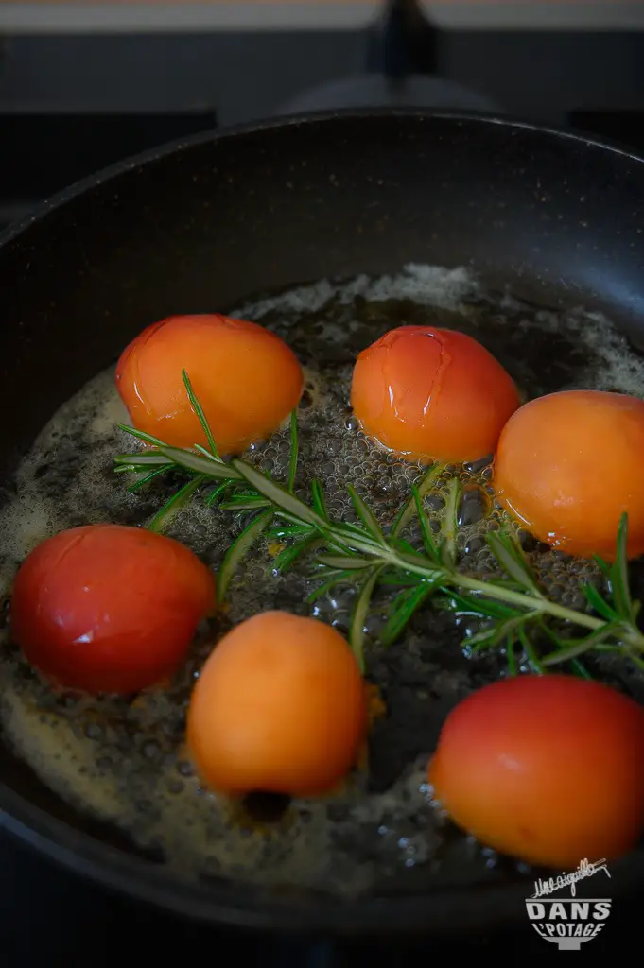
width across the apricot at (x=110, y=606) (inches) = 1.6
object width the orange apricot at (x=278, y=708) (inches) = 1.7
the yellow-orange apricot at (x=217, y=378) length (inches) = 2.0
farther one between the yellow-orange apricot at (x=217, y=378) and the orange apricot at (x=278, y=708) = yellow-orange apricot
